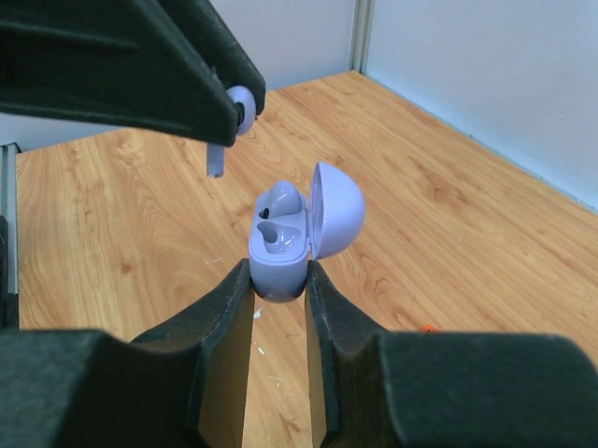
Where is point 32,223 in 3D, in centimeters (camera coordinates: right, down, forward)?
(-36.1, 0.3, 49.1)

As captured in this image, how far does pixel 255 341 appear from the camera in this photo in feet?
1.21

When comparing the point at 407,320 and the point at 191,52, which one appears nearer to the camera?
the point at 191,52

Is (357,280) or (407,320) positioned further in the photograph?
(357,280)

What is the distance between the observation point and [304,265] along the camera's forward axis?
4.78 inches

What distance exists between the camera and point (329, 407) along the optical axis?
6.1 cm

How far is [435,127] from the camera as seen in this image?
0.68m

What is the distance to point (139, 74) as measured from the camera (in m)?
0.10

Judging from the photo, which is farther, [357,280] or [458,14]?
[458,14]

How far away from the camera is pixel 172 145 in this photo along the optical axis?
0.63 meters

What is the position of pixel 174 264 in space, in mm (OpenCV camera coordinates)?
(-148, 52, 440)

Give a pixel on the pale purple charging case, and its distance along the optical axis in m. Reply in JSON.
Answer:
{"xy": [280, 250], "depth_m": 0.122}

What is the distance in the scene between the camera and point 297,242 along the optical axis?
0.405 ft

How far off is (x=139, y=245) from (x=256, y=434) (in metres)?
0.27

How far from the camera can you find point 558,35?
502mm

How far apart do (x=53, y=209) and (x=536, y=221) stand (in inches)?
26.57

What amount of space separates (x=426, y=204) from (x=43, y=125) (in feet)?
2.16

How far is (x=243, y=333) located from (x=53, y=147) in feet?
2.22
